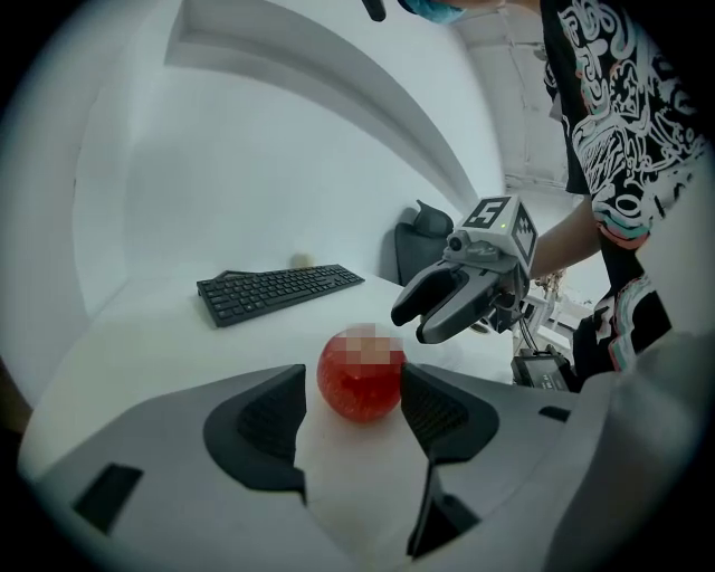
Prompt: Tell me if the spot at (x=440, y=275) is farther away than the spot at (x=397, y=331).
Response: No

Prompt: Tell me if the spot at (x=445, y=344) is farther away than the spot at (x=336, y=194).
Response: No

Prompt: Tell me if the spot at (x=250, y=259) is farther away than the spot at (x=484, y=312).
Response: Yes

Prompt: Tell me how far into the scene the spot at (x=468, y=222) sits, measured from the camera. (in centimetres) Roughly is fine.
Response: 19

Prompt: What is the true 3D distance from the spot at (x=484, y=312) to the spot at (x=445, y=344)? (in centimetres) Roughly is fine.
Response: 18

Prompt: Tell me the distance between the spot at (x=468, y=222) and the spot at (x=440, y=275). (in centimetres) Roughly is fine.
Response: 8

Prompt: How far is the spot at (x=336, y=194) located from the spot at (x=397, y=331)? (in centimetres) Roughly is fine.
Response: 50

